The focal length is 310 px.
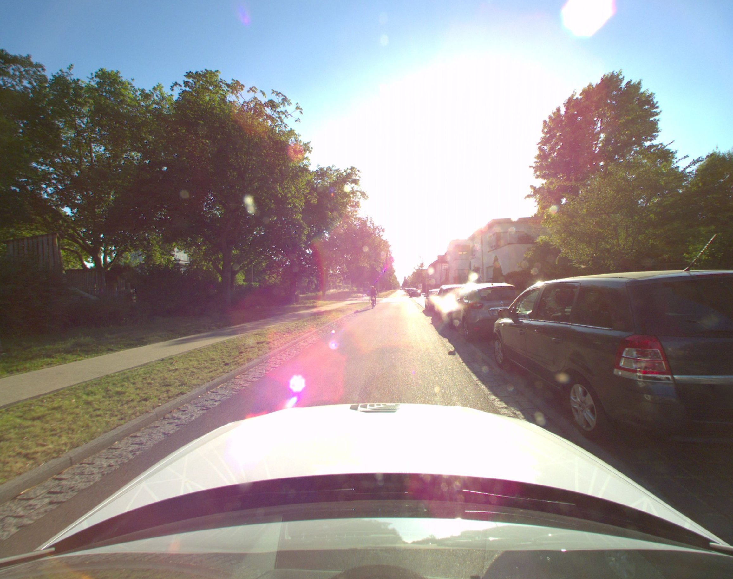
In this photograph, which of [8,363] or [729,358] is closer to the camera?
[729,358]

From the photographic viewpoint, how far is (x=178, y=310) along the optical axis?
14.8 m

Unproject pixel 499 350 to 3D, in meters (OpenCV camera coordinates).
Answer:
(2.47, 1.12, 5.68)

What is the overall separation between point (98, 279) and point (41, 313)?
13013 millimetres

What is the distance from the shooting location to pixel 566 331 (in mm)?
3305

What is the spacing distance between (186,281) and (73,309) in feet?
15.9

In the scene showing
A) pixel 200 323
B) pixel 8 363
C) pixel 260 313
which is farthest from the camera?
pixel 260 313

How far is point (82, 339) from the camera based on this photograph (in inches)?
314

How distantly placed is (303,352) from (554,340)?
5560mm

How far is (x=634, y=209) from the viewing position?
29.3 feet

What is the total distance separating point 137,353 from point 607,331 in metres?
8.54

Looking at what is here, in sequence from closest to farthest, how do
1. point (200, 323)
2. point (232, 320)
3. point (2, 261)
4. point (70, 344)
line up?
point (70, 344) → point (2, 261) → point (200, 323) → point (232, 320)

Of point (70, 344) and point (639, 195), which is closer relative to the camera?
point (70, 344)

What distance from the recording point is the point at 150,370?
5710mm

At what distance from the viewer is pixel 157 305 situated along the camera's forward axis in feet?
45.9

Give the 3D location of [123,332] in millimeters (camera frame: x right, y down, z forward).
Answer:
(-7259, 1253, 9298)

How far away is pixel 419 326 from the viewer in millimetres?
11781

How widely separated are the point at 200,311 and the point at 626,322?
17071 mm

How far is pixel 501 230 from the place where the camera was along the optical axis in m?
29.3

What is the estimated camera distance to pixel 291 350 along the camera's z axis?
7.90 metres

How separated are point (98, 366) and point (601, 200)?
13545mm

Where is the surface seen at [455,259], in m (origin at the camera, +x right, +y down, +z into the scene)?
(14.90, -5.01, 51.14)

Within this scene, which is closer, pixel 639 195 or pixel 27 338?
pixel 27 338
